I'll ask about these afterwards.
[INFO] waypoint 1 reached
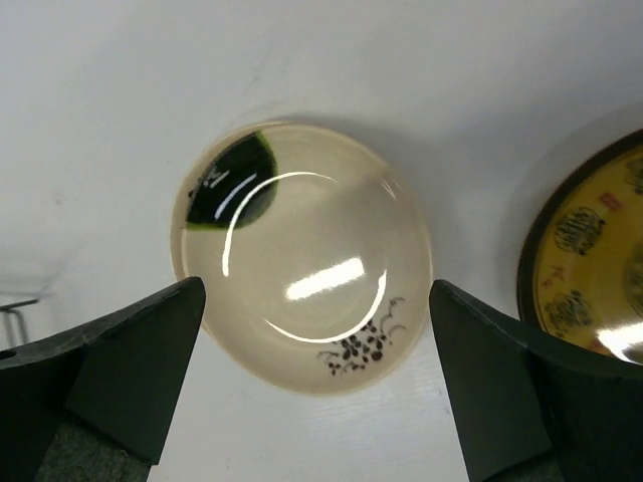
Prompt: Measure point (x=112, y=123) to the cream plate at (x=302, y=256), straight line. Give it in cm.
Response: 15.4 cm.

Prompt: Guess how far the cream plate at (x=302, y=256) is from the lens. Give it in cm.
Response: 23.4 cm.

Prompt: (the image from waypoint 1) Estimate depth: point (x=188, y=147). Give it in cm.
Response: 24.3 cm.

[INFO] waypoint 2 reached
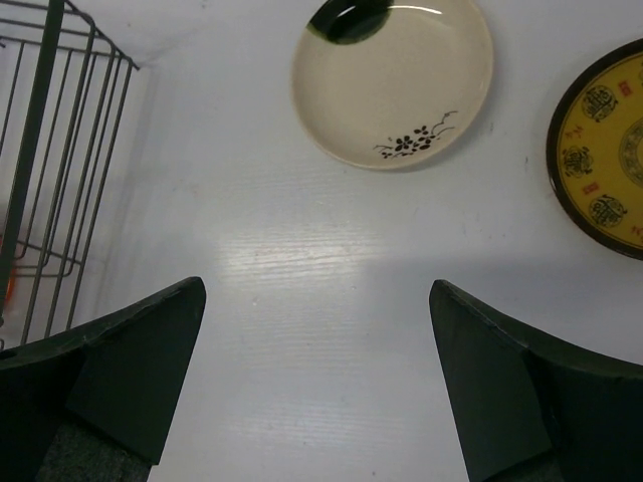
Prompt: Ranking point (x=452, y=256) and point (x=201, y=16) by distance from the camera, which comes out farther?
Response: Point (x=201, y=16).

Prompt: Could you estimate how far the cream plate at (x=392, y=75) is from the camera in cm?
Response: 30.5 cm.

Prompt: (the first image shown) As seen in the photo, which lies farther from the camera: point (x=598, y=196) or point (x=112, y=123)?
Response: Point (x=112, y=123).

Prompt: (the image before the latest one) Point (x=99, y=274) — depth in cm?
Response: 28.4 cm.

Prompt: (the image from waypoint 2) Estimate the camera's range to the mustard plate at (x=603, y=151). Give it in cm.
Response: 26.7 cm.

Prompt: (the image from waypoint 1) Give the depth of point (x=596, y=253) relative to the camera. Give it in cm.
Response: 18.9 cm.

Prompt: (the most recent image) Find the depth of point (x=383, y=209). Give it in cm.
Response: 30.9 cm.

